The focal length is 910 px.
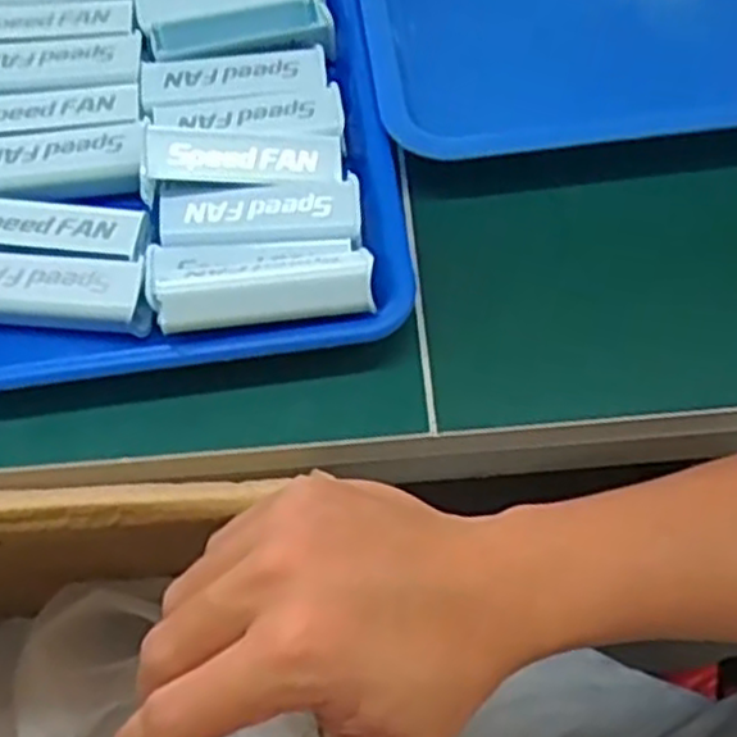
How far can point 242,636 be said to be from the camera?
25.5 cm

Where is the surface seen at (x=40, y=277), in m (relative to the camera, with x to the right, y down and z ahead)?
(-0.160, -0.044, 0.452)

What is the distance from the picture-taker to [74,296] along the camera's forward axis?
0.448 meters

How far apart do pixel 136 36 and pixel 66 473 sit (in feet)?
0.830

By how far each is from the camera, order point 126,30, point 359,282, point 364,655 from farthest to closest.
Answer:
point 126,30, point 359,282, point 364,655

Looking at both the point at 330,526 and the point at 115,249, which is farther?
the point at 115,249

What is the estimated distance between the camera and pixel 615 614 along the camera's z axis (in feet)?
0.940

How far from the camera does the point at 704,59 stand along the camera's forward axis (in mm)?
635

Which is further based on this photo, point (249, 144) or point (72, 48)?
point (72, 48)

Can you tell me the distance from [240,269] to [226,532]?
0.561ft

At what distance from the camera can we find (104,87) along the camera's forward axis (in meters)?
0.511

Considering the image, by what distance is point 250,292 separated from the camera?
42.1 cm

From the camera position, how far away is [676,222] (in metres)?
0.493

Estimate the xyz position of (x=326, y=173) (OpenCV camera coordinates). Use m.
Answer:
(-0.021, -0.099, 0.472)

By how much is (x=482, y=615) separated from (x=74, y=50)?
414 millimetres

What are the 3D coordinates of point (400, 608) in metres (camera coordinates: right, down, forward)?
(0.009, 0.069, 0.257)

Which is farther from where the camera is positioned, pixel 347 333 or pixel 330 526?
pixel 347 333

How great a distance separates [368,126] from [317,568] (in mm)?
305

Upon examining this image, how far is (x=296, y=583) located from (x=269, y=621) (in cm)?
1.2

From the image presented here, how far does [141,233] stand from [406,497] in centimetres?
22.8

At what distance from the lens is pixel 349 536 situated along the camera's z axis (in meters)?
0.270

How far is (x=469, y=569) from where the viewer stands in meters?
0.274

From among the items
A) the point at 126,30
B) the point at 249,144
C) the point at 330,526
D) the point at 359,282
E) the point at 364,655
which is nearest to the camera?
the point at 364,655
